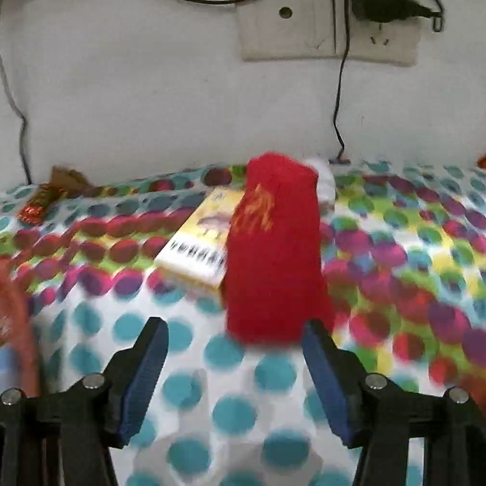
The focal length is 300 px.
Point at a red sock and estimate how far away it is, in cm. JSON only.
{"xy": [275, 284], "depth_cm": 14.3}
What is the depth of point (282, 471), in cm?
11.8
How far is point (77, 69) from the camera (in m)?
0.230
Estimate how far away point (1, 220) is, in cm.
27.0
